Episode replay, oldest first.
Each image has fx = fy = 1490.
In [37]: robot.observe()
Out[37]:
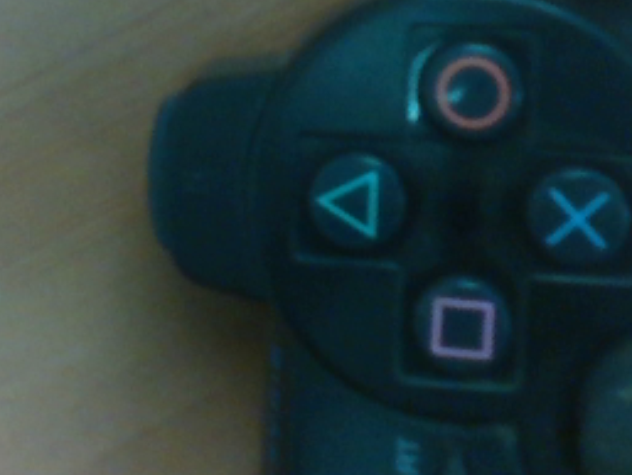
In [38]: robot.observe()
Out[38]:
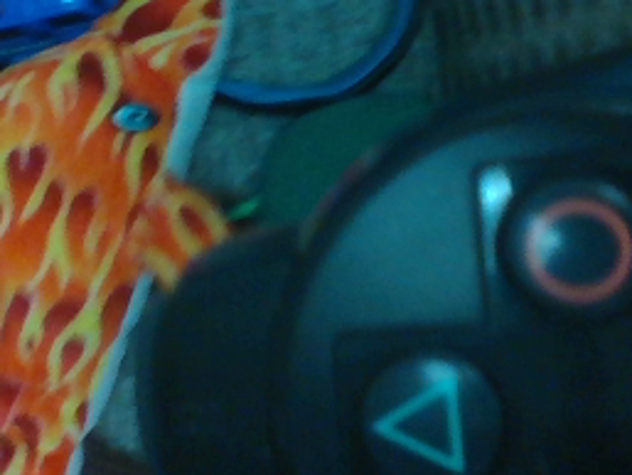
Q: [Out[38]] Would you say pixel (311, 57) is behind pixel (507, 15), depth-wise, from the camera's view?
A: yes
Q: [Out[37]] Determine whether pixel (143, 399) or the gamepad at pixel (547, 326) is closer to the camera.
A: the gamepad at pixel (547, 326)
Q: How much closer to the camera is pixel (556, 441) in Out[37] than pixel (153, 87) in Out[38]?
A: 18.7 inches
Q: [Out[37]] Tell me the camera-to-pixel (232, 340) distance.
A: 8.0 inches
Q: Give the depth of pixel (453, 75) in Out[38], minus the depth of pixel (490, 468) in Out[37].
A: 19.5 inches
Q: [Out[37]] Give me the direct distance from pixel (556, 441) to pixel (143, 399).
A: 2.6 inches
